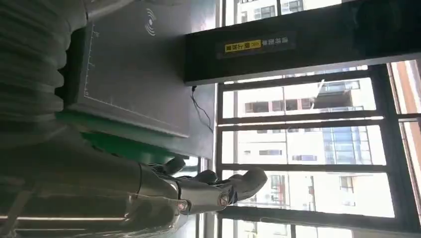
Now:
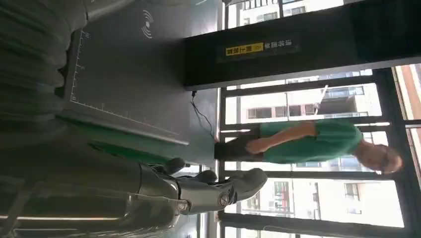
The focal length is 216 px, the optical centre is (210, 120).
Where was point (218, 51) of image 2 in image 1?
[217, 48]
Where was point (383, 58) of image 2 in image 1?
[373, 56]
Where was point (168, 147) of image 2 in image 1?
[170, 139]
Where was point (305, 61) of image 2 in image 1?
[301, 58]
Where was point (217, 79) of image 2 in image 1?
[216, 75]
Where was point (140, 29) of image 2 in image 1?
[144, 27]
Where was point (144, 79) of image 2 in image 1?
[148, 74]
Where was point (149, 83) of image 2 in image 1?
[153, 79]
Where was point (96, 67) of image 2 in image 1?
[105, 64]
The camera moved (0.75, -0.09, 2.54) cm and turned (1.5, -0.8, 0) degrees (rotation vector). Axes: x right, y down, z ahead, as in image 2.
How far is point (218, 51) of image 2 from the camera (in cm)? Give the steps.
Match in image 1: (217, 48)
Lens distortion: small
Corrected for the turn = (217, 48) rotated by (-1.5, 0.8, 0) degrees = (220, 54)
Disparity in y = 54 - 51 = 3 px, too small to triangulate
Depth ≈ 55.4 cm
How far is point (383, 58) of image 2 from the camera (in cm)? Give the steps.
Match in image 1: (373, 56)
Lens distortion: small
Corrected for the turn = (373, 56) rotated by (-1.5, 0.8, 0) degrees = (377, 61)
Disparity in x = 377 - 383 = -6 px, too small to triangulate
Depth ≈ 41.9 cm
